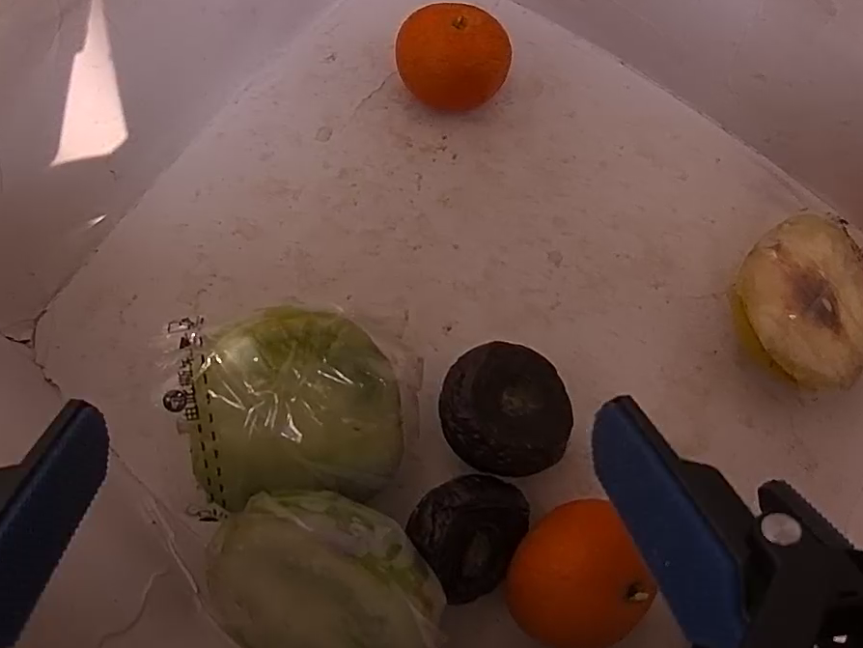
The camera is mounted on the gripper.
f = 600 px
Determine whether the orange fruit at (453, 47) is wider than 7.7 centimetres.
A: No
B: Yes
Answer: A
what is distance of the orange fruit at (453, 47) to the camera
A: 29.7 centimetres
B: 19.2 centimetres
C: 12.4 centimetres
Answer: B
